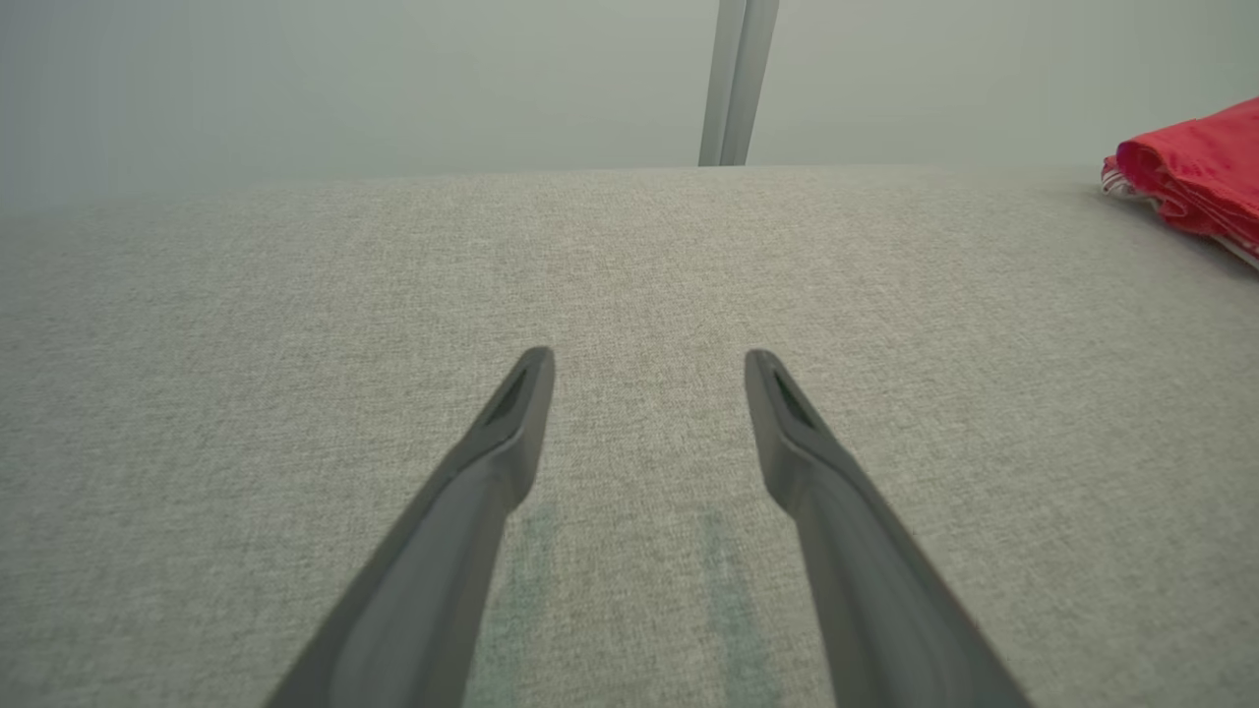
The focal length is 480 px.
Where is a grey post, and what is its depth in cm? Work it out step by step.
Pixel: (734, 80)
Edge pixels: (709, 79), (761, 86)
Apparent size = √((761 − 709)² + (86 − 79)²) = 52 px
True size ≈ 6.9 cm
Depth = focal length × true size / apparent size = 480 × 6.9 / 52 = 63.7 cm
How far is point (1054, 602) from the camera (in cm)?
12.1
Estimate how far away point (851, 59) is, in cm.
60.3
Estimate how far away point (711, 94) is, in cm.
60.2
